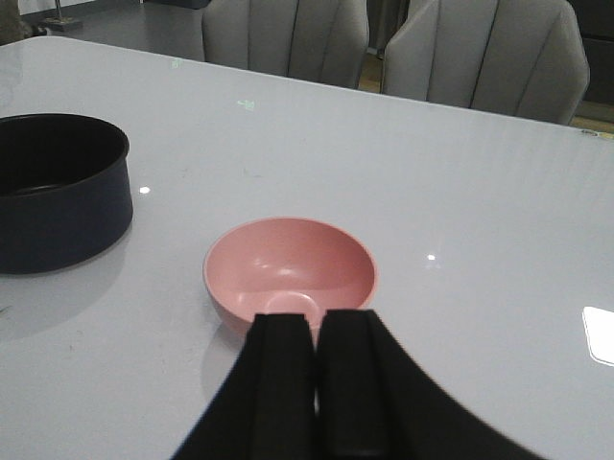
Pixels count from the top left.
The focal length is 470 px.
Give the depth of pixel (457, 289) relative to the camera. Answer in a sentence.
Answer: From where the picture was taken, pixel (457, 289) is about 44.3 centimeters away.
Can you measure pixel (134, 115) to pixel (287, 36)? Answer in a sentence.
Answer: The estimated distance from pixel (287, 36) to pixel (134, 115) is 77.3 centimeters.
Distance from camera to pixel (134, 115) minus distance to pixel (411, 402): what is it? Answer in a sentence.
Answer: Seen from the camera, pixel (134, 115) lies further off than pixel (411, 402) by about 64.4 centimeters.
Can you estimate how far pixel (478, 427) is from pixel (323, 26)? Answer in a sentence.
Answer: Between pixel (323, 26) and pixel (478, 427), the distance is 135.4 centimeters.
